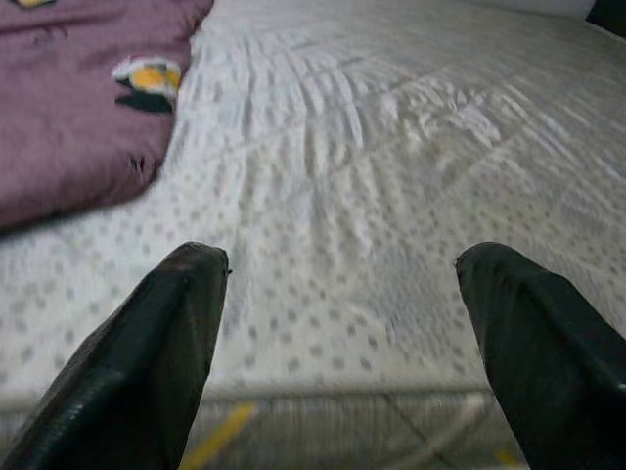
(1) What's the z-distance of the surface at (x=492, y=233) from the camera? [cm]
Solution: approx. 37.5 centimeters
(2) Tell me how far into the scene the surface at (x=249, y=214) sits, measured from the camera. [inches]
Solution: approx. 13.4 inches
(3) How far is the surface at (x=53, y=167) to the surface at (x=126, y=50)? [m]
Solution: approx. 0.271 meters
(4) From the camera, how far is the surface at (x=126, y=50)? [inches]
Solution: approx. 19.3 inches
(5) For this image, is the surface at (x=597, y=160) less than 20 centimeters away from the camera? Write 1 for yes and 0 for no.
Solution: 0
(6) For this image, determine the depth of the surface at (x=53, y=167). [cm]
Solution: approx. 28.8 centimeters
